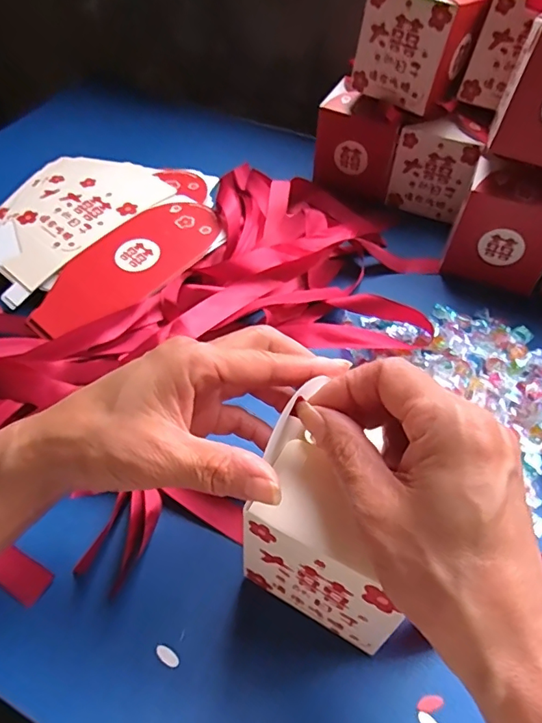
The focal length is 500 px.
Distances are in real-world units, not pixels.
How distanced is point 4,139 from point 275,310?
390 millimetres

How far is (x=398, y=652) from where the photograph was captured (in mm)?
261

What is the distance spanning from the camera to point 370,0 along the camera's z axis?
0.422 metres

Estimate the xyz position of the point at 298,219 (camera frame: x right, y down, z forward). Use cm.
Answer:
(2.6, -13.1, 46.1)

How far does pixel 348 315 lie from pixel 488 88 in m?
0.245

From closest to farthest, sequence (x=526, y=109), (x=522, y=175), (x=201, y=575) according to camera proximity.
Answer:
1. (x=201, y=575)
2. (x=526, y=109)
3. (x=522, y=175)

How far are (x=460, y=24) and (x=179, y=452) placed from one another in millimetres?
420

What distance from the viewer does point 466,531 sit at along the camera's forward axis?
15.8cm

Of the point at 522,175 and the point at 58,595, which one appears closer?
the point at 58,595

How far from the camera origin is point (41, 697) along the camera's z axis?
23.9 centimetres

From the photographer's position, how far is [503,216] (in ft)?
1.330

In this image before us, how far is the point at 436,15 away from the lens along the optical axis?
403mm

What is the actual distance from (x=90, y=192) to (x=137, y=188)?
0.136 ft

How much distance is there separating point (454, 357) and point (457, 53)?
0.276 meters

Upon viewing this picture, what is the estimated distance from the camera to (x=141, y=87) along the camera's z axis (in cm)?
68.2

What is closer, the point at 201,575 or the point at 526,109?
the point at 201,575

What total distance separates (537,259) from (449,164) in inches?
5.04

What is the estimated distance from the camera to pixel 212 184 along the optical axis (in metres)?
0.478

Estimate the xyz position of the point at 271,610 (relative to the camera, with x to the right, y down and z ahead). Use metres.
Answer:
(0.000, 0.137, 0.273)

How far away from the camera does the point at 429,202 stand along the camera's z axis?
1.663ft

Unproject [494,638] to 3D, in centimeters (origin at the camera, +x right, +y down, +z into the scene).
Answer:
(6.8, 8.4, 15.2)

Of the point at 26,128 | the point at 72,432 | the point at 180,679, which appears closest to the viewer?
the point at 72,432

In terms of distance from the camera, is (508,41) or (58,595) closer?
(58,595)
